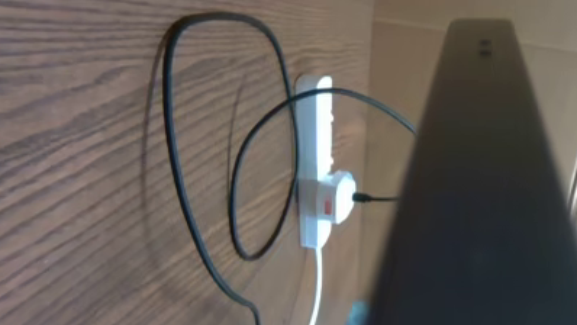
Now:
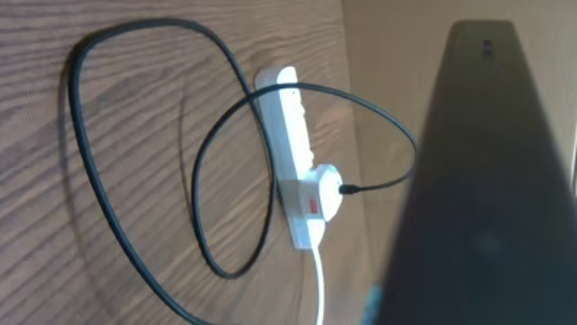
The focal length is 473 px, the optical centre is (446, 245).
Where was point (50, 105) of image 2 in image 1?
[147, 70]
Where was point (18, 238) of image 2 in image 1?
[104, 179]
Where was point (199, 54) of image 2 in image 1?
[259, 50]
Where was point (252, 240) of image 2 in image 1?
[270, 227]
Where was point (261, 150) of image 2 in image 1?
[290, 147]
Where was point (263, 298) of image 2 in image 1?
[268, 286]
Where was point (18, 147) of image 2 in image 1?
[120, 100]
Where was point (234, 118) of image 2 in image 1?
[278, 112]
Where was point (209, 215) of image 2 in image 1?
[241, 196]
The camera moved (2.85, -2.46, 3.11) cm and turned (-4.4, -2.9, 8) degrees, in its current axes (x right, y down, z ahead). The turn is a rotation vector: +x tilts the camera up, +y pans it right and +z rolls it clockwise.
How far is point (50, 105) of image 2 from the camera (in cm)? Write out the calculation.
In image 1: (147, 70)
Lens distortion: too large to triangulate
Estimated depth ≈ 22.7 cm
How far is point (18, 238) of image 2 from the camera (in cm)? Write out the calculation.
In image 1: (104, 179)
Lens distortion: too large to triangulate
Estimated depth ≈ 21.0 cm
